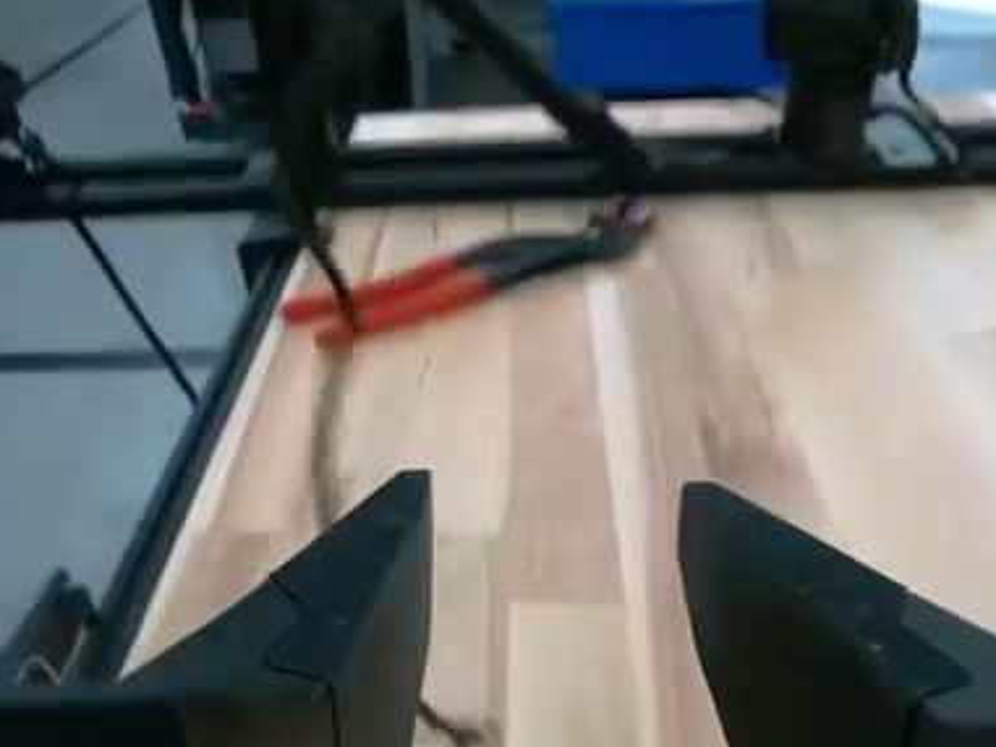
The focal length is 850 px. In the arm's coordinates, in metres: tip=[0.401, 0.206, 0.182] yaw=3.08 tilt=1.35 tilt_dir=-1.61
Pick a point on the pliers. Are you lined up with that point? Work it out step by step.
Pliers: at (422, 293)
Going straight down, the gripper lands: below the picture
Error right in the picture ≈ -0.062 m
Error up in the picture ≈ 0.347 m
Picture right, in the arm's axes = (cos(yaw), sin(yaw)) = (cos(3.08), sin(3.08)) = (-0.998, 0.062)
Picture up, in the arm's axes = (-sin(yaw), cos(yaw)) = (-0.062, -0.998)
Move = error right × picture right + error up × picture up = -0.062 × (-0.998, 0.062) + 0.347 × (-0.062, -0.998) = (0.040, -0.350) m
Target = tip + move = (0.401, 0.206) + (0.040, -0.350) = (0.441, -0.144) m
Length of the move = √(0.040² + (-0.350)²) = 0.352 m
Lined up (within 0.02 m)? 0.352 ≥ 0.02, so no
